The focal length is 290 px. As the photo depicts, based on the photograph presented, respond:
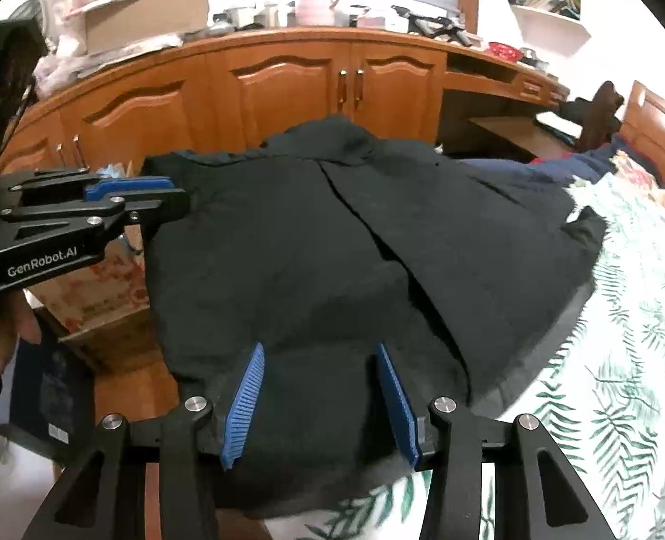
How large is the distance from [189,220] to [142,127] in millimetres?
580

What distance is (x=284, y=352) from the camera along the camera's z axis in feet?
0.425

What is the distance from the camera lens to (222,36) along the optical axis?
0.489 meters

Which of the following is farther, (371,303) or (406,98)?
(406,98)

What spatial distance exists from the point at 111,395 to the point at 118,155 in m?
0.675

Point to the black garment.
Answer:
(327,253)

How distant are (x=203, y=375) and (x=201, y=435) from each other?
58 millimetres

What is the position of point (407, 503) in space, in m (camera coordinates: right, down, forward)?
(0.045, 0.133, 0.125)

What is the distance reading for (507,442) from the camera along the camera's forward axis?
0.063 m

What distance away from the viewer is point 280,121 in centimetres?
69.3

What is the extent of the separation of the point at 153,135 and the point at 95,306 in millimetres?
414

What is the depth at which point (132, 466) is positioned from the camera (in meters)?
0.053

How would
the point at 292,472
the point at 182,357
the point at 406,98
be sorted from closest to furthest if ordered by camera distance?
the point at 292,472
the point at 182,357
the point at 406,98

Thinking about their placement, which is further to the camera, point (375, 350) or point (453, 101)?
point (453, 101)

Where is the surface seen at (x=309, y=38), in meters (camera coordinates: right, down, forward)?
(-0.051, -0.580, 0.564)

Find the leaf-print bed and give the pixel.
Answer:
(622, 387)

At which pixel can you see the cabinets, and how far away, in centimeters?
(289, 86), 63.6 centimeters

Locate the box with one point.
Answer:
[146, 11]

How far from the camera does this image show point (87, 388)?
579mm

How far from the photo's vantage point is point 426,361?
129 millimetres

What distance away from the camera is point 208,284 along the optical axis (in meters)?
0.145
